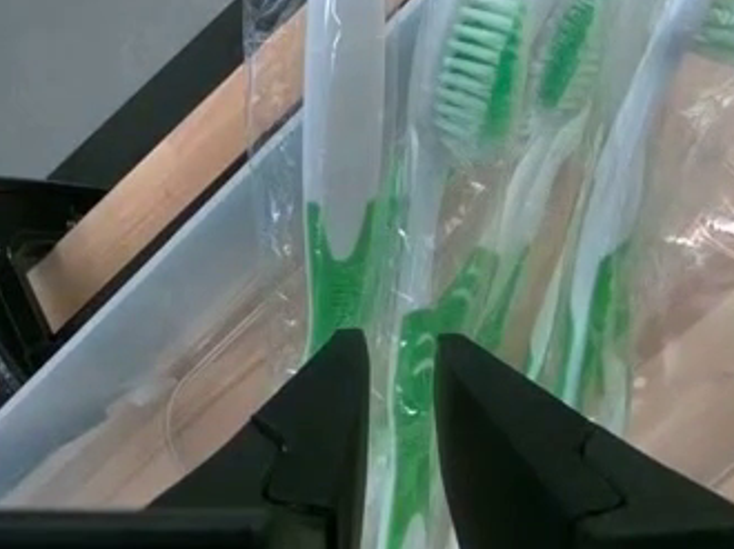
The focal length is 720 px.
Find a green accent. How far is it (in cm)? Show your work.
Position in the image: (343, 276)
Opposite edges: (311, 278), (380, 277)
Apparent size = √((380 - 311)² + (278 - 277)²) = 69 px
Real size ≈ 1.3 cm
Depth = focal length · real size / apparent size = 720 · 1.3 / 69 = 13.6 cm
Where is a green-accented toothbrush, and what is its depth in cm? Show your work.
Position in the image: (343, 101)
Opposite edges: (304, 101), (384, 99)
Apparent size = √((384 - 304)² + (101 - 99)²) = 80 px
Real size ≈ 1.3 cm
Depth = focal length · real size / apparent size = 720 · 1.3 / 80 = 11.7 cm
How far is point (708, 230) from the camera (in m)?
0.191
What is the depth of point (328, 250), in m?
0.132
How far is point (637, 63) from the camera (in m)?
0.117
